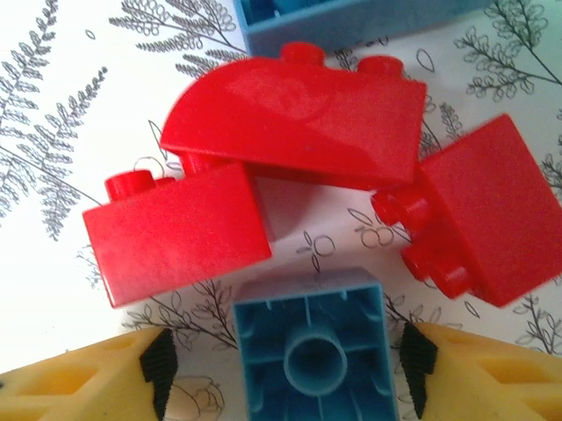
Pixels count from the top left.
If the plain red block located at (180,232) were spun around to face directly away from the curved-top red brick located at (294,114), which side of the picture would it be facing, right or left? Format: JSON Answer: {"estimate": "left"}
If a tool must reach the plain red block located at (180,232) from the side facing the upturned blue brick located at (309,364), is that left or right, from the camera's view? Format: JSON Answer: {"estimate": "right"}
